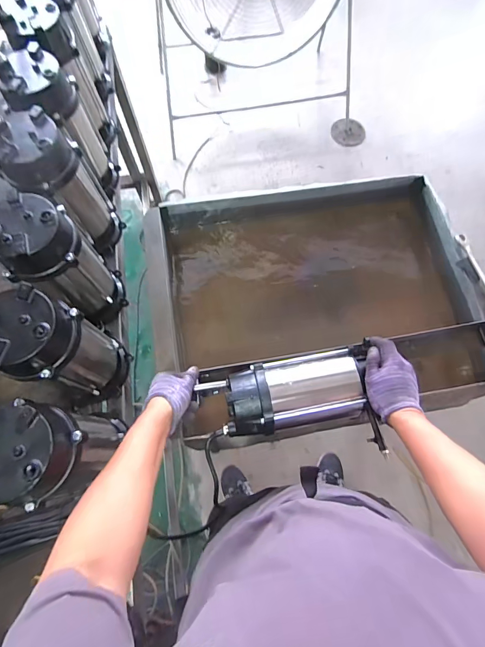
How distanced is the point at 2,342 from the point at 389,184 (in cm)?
97.8

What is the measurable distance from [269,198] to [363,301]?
37.6 cm

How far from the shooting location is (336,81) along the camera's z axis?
7.614 ft

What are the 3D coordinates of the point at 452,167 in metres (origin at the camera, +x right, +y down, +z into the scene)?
(1.158, -0.858, 1.896)

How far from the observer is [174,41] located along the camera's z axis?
1707 mm

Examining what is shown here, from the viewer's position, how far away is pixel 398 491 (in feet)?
4.061

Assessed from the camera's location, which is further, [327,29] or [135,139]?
[327,29]

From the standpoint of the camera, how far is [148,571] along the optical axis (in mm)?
1336

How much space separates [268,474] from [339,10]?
8.599ft

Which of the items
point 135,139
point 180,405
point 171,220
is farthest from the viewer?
point 135,139

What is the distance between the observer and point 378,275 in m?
0.940

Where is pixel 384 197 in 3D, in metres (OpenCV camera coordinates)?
(0.411, -0.362, 1.004)

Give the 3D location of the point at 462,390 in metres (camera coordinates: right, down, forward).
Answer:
(0.477, 0.145, 0.751)

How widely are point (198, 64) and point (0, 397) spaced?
2231mm

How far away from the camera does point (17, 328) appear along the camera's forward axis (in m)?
0.494

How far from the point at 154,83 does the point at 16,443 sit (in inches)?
86.25

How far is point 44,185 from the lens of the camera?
2.039 ft

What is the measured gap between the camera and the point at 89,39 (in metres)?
0.901

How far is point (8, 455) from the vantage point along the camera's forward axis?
444 mm

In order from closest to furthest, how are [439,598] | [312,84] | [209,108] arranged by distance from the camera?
[439,598]
[209,108]
[312,84]

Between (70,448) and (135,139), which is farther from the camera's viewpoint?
(135,139)

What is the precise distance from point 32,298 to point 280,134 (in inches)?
78.09

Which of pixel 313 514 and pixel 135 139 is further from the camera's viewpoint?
pixel 135 139
